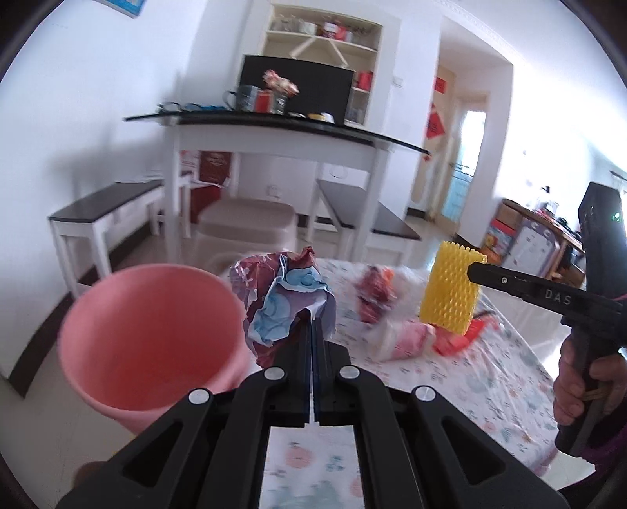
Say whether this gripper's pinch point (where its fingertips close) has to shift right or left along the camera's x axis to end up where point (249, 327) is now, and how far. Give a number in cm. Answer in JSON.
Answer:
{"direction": "left", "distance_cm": 3.2}

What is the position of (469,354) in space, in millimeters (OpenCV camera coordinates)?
(241, 135, 296)

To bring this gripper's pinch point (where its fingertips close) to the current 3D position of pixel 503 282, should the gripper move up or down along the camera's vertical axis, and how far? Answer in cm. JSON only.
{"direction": "up", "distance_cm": 2.2}

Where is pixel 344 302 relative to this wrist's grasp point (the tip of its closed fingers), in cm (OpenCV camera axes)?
(4.9, 2.1, 23.1)

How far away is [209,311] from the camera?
29.3 cm

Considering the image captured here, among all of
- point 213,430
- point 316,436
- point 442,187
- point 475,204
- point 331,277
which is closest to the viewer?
point 213,430

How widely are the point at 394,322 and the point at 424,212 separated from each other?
3449 mm

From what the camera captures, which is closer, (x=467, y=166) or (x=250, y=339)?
(x=250, y=339)

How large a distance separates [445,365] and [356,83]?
75.49 inches

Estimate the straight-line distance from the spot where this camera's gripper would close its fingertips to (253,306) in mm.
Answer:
34

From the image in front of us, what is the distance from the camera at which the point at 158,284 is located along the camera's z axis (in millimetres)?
286

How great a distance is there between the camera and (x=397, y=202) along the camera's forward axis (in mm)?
1935

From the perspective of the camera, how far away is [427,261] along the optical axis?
193.1cm

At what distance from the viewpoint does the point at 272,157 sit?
1680 mm

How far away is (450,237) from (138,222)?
322.3cm

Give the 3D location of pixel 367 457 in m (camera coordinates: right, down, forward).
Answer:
(0.014, 0.047, 0.044)

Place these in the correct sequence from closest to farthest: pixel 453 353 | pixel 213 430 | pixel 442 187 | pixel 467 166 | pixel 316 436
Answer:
pixel 213 430 < pixel 316 436 < pixel 453 353 < pixel 467 166 < pixel 442 187

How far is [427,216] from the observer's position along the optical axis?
3222mm

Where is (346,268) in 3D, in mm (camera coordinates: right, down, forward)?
(63, 3, 441)

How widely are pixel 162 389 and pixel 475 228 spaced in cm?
290.5

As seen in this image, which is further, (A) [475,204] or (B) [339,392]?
(A) [475,204]

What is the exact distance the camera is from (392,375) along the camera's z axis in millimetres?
253

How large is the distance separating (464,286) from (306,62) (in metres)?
1.59

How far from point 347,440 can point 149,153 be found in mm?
1728

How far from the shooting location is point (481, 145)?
1.94m

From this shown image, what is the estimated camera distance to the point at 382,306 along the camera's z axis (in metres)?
0.28

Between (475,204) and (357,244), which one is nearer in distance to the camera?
(357,244)
